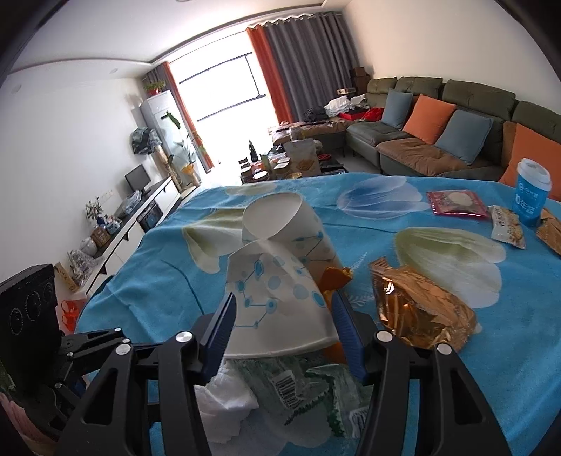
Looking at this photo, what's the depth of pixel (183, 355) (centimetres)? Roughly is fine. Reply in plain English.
6 centimetres or so.
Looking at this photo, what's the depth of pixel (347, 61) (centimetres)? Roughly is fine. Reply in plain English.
279 centimetres or so.
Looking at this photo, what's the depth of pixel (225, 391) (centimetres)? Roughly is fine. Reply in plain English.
12 centimetres or so.
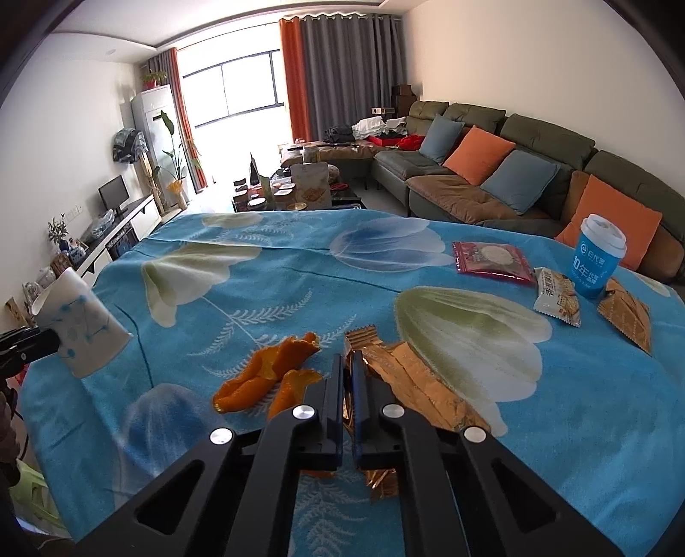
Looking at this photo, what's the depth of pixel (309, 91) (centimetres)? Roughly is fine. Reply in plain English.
287 centimetres or so.
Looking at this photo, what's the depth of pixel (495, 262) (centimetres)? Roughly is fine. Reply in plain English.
23 centimetres or so.
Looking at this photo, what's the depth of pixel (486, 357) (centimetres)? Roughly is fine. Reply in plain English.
16 centimetres or so.
